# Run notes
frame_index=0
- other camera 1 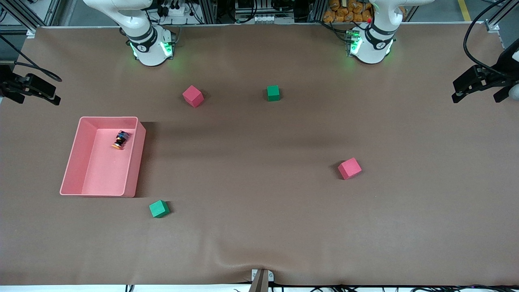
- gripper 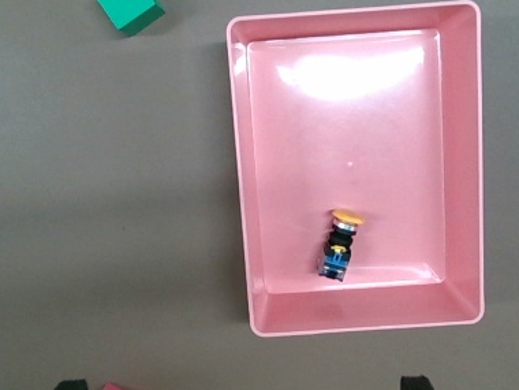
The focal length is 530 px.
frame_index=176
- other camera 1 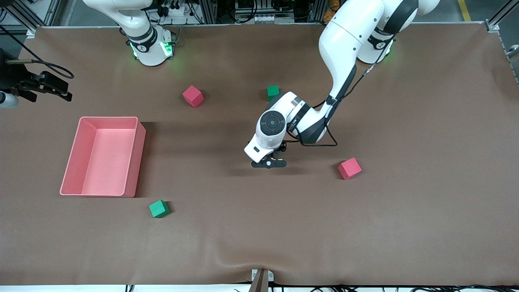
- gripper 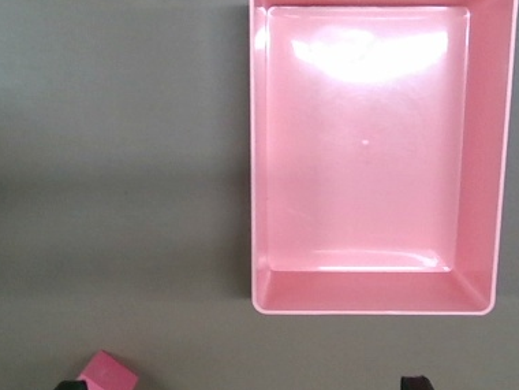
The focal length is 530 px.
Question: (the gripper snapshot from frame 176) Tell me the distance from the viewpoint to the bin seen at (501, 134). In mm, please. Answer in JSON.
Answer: {"result_mm": 487}

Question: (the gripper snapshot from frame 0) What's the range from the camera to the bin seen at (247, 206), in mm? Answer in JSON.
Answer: {"result_mm": 559}

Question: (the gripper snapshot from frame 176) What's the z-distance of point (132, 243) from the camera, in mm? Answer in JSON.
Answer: {"result_mm": 632}

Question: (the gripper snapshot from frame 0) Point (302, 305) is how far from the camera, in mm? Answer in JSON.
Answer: {"result_mm": 606}

